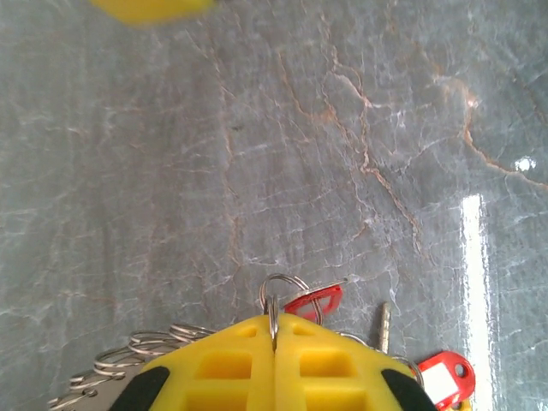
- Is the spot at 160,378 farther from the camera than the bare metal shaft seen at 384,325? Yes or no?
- No.
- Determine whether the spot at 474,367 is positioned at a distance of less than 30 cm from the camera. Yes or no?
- Yes.
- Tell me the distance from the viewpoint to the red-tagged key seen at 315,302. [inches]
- The red-tagged key seen at 315,302 sits about 8 in away.
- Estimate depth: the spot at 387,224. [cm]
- Looks like 20 cm.
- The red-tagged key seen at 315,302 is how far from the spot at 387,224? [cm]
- Around 6 cm.
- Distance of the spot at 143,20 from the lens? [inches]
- Depth: 11 in.
